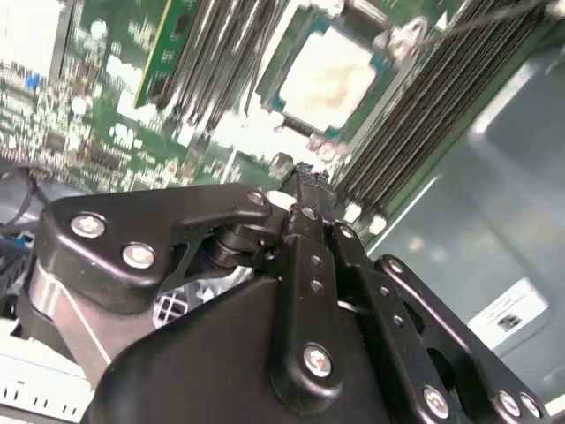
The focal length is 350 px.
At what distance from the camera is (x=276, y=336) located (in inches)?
2.65

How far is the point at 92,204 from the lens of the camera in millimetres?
74

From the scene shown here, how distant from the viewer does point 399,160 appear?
223 mm

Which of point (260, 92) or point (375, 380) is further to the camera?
point (260, 92)

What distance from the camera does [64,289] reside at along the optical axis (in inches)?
2.59

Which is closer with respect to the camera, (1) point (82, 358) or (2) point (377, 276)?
(1) point (82, 358)

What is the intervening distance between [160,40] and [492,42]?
0.564ft

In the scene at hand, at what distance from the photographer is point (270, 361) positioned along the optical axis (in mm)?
65

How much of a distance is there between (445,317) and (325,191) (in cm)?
7.1

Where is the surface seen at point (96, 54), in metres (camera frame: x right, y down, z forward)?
(-0.103, -0.087, 0.193)

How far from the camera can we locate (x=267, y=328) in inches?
2.84

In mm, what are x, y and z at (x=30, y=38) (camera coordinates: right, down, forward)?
(-131, -90, 181)

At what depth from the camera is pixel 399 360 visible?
7.1 cm

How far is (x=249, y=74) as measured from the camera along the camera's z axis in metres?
0.20

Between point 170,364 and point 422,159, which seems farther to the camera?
point 422,159

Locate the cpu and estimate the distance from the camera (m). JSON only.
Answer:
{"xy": [328, 74], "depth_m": 0.192}

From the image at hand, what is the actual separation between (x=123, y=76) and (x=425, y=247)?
210mm

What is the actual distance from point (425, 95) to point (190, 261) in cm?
17.0
